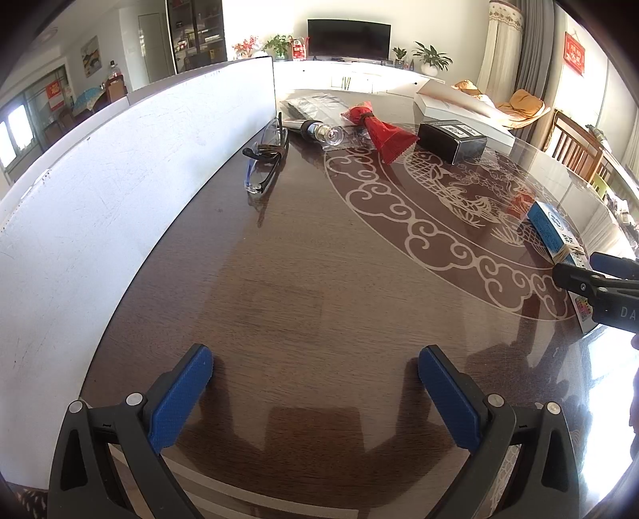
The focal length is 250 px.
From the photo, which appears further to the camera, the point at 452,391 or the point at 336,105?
the point at 336,105

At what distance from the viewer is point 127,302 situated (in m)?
0.133

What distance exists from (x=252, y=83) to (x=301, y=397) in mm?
313

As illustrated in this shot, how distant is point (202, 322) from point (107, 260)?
77 mm

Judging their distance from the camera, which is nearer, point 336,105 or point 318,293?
point 318,293

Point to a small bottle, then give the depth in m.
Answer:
(323,132), 0.217 m

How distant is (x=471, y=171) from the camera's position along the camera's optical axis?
9.10 inches

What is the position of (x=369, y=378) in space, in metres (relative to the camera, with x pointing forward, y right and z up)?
(0.110, 0.027, -0.049)

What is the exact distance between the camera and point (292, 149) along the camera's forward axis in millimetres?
241

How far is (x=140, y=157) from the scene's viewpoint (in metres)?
0.119

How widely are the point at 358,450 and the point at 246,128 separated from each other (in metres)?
0.314

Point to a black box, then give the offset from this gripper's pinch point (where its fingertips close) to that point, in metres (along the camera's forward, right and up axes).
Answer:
(453, 142), offset (0.084, 0.159, 0.187)

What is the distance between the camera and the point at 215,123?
18.6 cm

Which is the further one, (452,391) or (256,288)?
(256,288)

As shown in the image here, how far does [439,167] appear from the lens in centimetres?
22.7

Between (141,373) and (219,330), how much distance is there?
55 millimetres

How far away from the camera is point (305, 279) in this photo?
14.3cm

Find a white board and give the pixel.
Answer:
(100,192)

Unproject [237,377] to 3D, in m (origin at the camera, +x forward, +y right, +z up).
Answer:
(0.110, -0.037, -0.050)

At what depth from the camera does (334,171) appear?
0.212 meters
